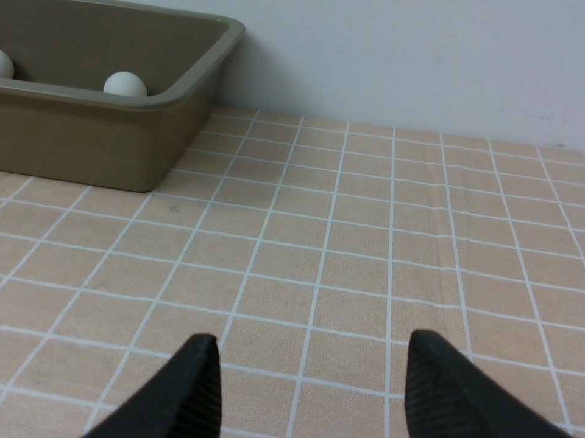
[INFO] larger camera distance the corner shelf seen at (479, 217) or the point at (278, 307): not found
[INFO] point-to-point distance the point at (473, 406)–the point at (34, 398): 0.259m
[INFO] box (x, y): (47, 140)
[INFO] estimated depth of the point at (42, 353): 0.304m
